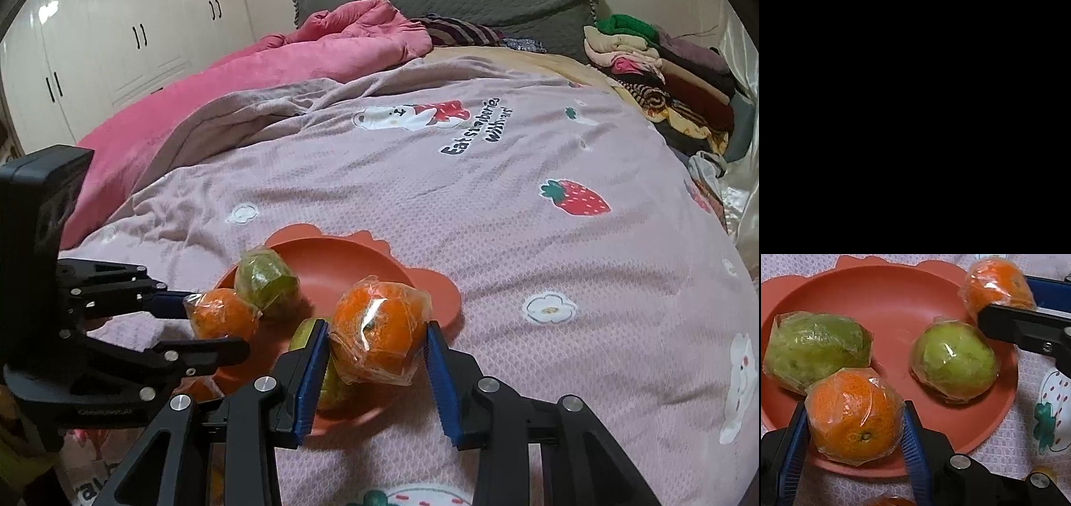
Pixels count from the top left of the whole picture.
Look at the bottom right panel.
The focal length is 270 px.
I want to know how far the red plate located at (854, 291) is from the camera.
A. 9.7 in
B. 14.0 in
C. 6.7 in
C
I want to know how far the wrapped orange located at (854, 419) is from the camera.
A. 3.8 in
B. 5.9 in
A
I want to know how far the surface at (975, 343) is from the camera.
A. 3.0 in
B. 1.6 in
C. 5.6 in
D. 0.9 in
C
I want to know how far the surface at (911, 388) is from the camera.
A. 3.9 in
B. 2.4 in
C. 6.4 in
C
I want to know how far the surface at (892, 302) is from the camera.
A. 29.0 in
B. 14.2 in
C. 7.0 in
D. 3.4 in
C
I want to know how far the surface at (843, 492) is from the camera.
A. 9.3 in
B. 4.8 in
B
